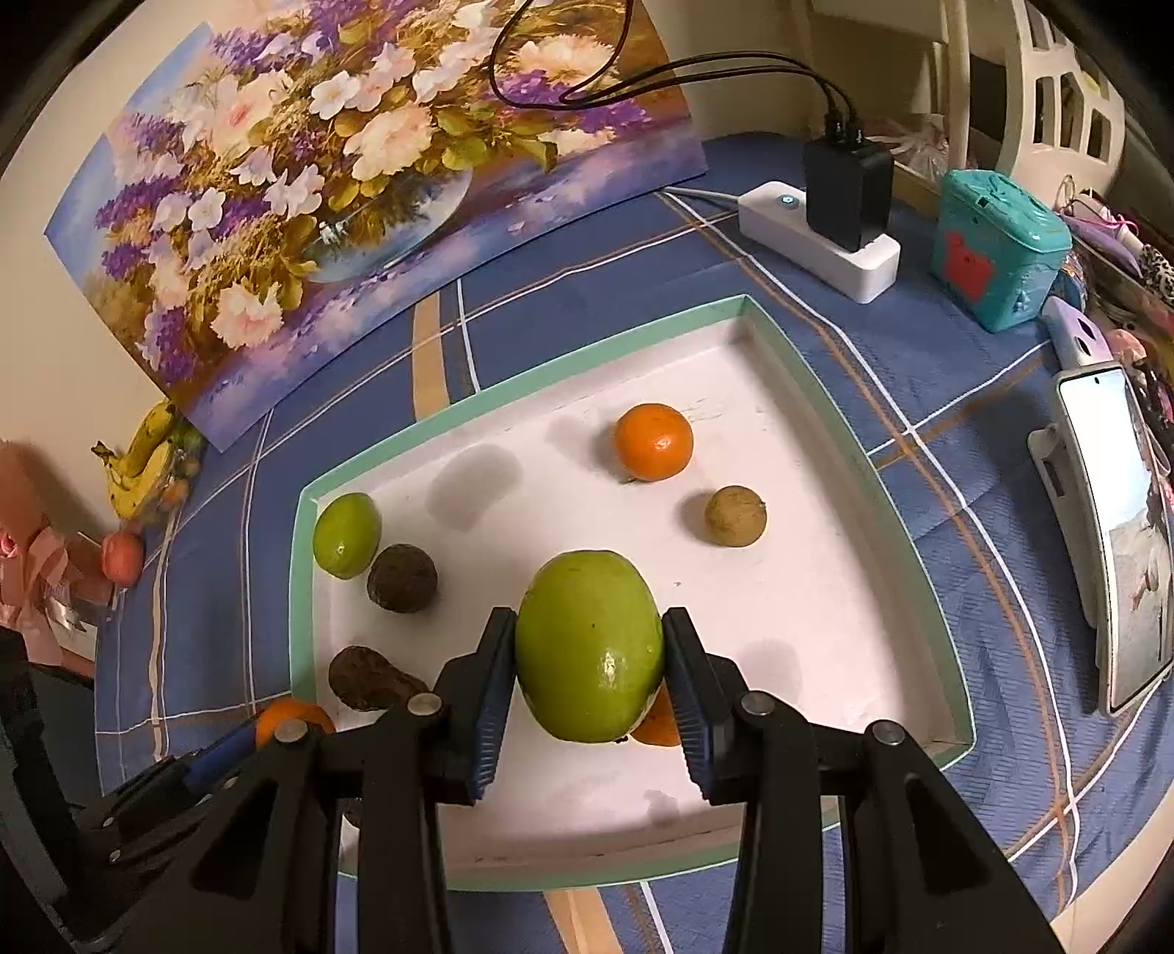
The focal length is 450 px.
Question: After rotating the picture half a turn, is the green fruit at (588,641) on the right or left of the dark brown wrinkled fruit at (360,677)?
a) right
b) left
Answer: b)

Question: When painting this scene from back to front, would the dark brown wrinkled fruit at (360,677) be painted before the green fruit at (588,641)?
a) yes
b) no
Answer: a)

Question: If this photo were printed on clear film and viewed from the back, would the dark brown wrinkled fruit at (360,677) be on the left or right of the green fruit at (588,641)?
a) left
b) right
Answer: b)

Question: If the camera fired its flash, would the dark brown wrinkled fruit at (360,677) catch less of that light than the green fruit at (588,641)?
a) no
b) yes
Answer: b)

